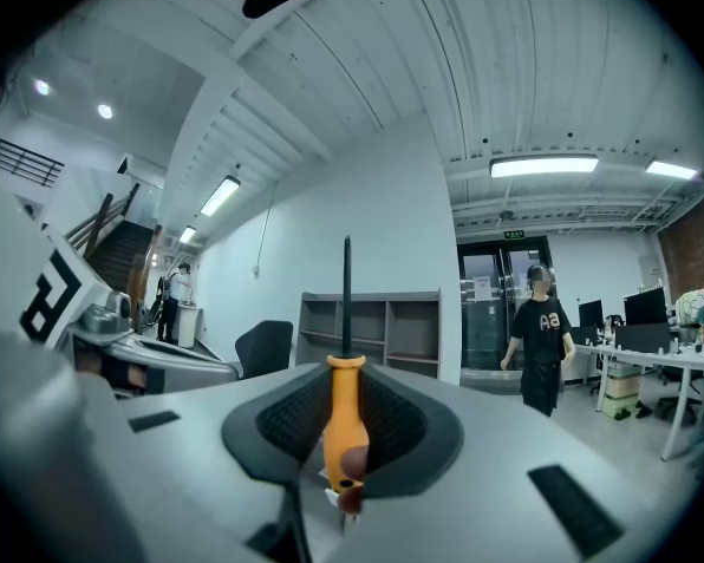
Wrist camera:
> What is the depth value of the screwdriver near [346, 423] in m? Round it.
0.1 m
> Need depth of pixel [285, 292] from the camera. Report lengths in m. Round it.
1.5 m
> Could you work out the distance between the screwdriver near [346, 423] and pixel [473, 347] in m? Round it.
3.5 m
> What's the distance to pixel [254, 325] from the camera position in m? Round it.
1.7 m
